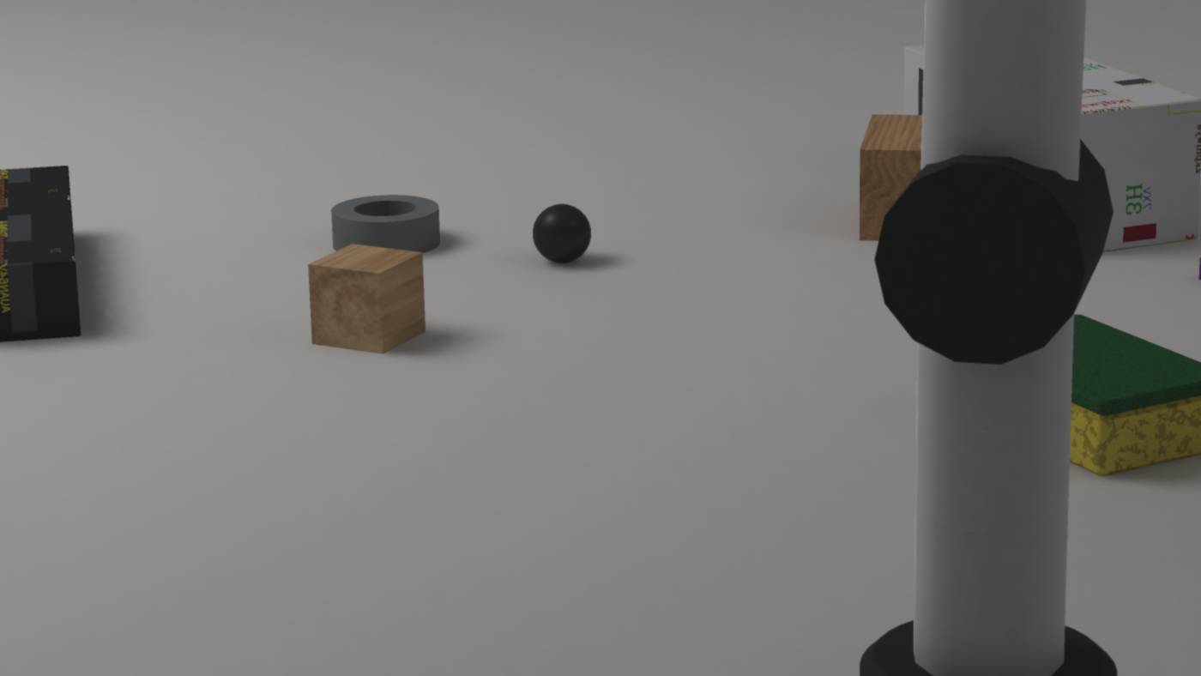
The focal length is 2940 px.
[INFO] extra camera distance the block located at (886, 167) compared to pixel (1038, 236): 0.7 metres
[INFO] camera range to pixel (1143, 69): 1.9 metres
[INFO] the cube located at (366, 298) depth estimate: 1.3 metres
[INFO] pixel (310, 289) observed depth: 1.3 metres
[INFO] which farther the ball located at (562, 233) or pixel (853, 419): the ball located at (562, 233)
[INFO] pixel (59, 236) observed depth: 1.4 metres
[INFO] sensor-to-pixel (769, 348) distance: 1.3 metres
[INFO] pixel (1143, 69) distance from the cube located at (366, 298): 0.7 metres
